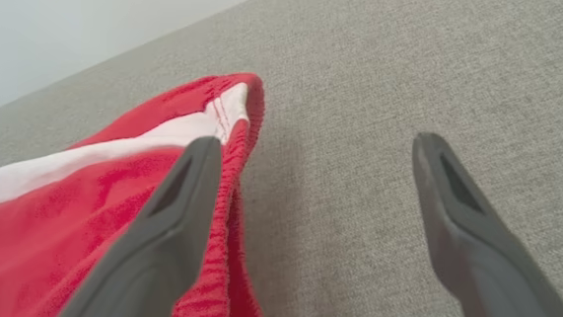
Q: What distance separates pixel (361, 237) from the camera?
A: around 7.0 inches
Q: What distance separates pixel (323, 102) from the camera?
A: around 9.5 inches
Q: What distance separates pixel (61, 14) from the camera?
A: around 25.6 inches
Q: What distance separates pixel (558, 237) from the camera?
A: around 5.7 inches
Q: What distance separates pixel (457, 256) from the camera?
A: around 3.1 inches
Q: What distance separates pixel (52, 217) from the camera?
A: around 9.1 inches
